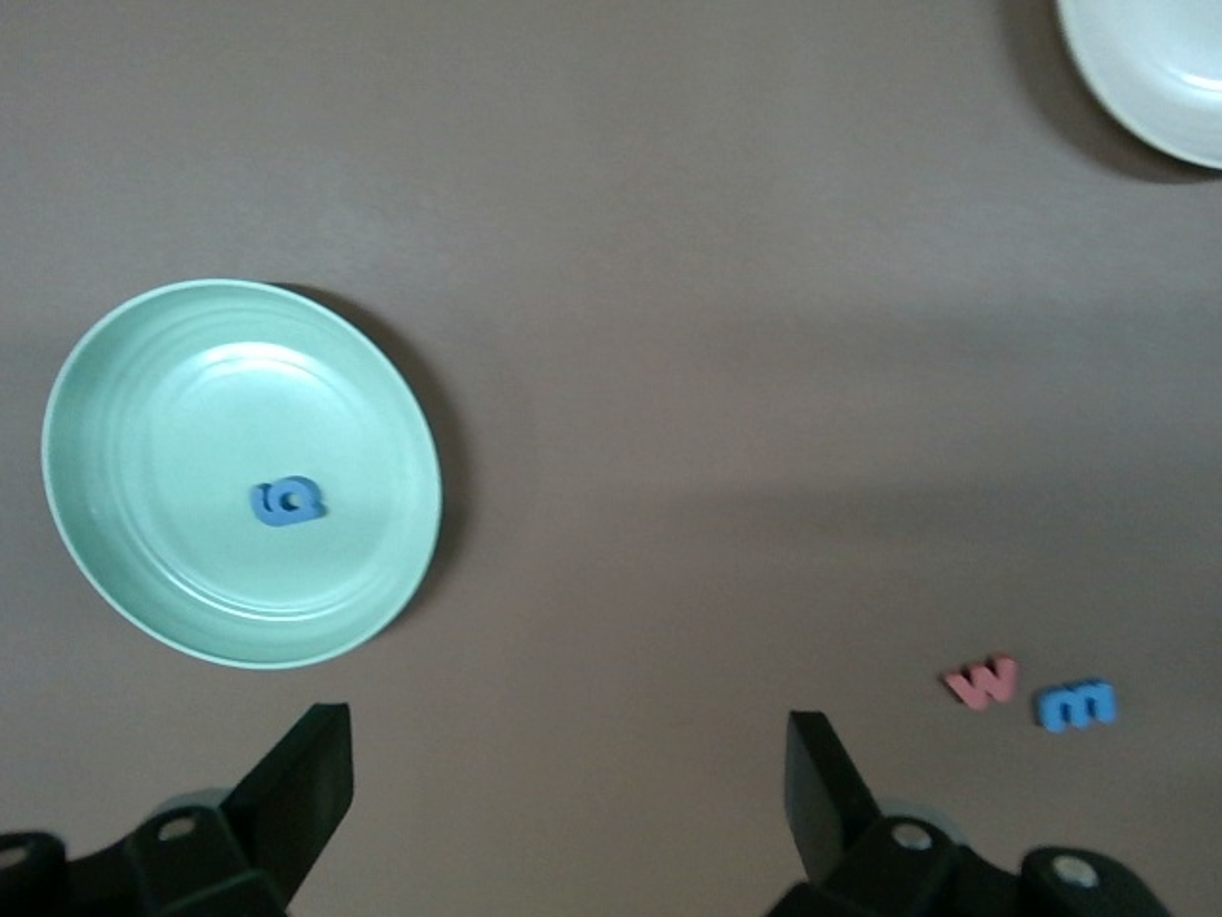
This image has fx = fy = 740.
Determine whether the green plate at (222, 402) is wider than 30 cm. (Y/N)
N

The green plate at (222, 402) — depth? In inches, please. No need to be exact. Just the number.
15

